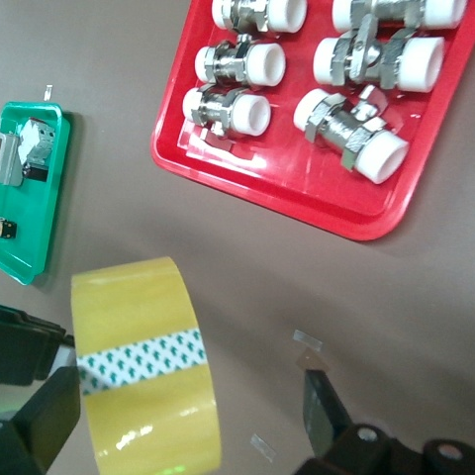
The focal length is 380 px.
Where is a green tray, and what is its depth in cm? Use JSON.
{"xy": [28, 205], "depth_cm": 75.7}
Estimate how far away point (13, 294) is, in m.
0.781
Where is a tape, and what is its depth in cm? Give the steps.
Position in the image: (151, 358)
Endpoints: (136, 343), (145, 379)
Span in pixels = √((145 − 136)² + (379 − 343)²) = 37 px
Real span ≈ 1.6 cm
Distance from the camera = focal length × real span ÷ span in pixels = 380 × 1.6 ÷ 37 = 16.4 cm
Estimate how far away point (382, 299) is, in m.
0.346
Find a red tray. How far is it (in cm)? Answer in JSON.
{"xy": [274, 170], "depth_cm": 42.1}
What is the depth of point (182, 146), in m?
0.505
